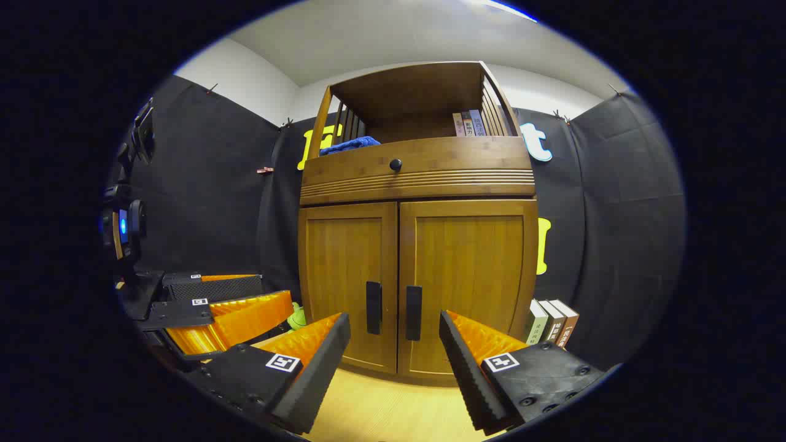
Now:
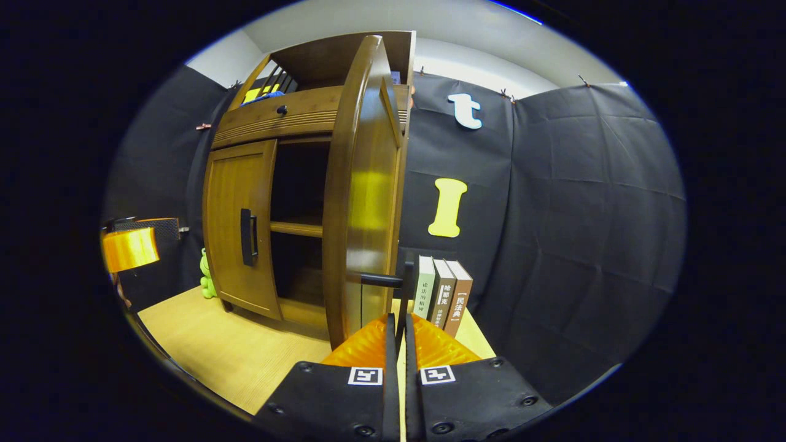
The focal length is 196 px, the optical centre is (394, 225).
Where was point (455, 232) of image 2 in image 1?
[543, 269]
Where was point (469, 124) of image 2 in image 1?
[541, 157]
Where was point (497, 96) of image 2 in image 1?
[553, 119]
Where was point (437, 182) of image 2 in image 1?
hidden
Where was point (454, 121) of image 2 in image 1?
[527, 156]
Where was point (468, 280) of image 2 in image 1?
[575, 316]
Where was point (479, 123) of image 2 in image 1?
[549, 153]
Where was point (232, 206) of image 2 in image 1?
[344, 274]
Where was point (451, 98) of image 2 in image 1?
[517, 130]
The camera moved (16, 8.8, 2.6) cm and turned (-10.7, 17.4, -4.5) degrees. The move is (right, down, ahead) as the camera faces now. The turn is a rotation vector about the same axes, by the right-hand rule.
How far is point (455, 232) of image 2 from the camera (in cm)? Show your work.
In image 1: (543, 269)
Lens distortion: too large to triangulate
Estimated depth ~ 94.5 cm
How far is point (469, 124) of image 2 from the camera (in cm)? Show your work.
In image 1: (541, 157)
Lens distortion: too large to triangulate
Estimated depth ~ 83.5 cm
